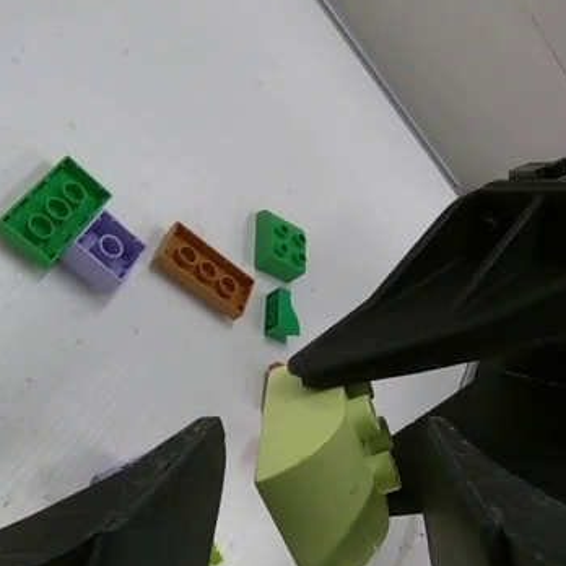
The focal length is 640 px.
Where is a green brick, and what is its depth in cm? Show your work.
Pixel: (67, 197)
Endpoints: (29, 191), (77, 234)
Size in the image = sqrt((77 - 29)^2 + (234 - 191)^2) = 64 px
Physical size ≈ 3.2 cm
Distance = focal length * physical size / size in the image = 640 * 3.2 / 64 = 32.0 cm
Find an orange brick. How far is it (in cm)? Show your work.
Pixel: (194, 262)
Endpoints: (163, 242), (247, 300)
Size in the image = sqrt((247 - 163)^2 + (300 - 242)^2) = 102 px
Physical size ≈ 6.6 cm
Distance = focal length * physical size / size in the image = 640 * 6.6 / 102 = 41.4 cm
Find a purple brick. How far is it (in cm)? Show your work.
Pixel: (103, 254)
Endpoints: (83, 278), (126, 229)
Size in the image = sqrt((126 - 83)^2 + (278 - 229)^2) = 65 px
Physical size ≈ 3.7 cm
Distance = focal length * physical size / size in the image = 640 * 3.7 / 65 = 36.4 cm
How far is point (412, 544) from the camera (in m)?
0.46
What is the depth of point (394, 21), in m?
0.70
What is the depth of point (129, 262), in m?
0.35
